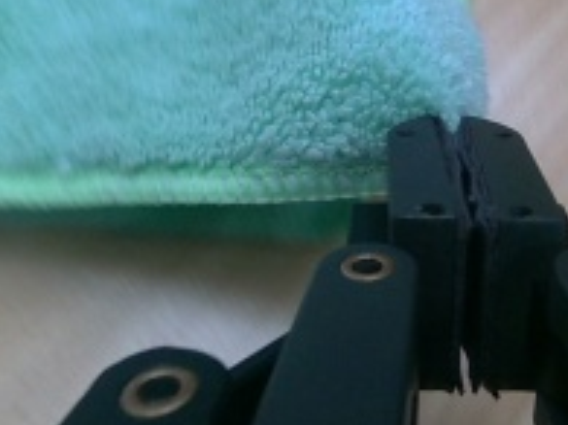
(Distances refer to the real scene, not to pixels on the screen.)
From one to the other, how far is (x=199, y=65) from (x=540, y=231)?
0.090m

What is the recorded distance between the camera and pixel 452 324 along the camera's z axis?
8.3 centimetres

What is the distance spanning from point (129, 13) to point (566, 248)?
121 millimetres

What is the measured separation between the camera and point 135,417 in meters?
0.062

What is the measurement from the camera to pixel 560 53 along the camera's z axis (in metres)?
0.167

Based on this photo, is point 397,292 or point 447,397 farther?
point 447,397

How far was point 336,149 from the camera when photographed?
122 mm

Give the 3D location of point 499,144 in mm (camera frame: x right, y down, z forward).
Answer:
(37, -12, 105)

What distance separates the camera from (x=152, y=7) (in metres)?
0.159

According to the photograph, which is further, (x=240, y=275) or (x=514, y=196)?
(x=240, y=275)

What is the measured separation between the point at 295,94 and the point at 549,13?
0.307 feet

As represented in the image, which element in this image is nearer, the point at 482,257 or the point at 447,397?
the point at 482,257

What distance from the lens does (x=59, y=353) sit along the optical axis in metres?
0.140

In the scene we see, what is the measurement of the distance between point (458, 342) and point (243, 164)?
0.057m

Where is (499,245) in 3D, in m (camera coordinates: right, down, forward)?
(0.028, 0.005, 0.080)

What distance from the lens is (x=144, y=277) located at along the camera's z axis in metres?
0.146

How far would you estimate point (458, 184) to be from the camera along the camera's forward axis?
93 millimetres

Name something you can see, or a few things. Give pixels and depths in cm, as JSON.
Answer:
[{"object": "cloth", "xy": [184, 50], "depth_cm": 14.7}]
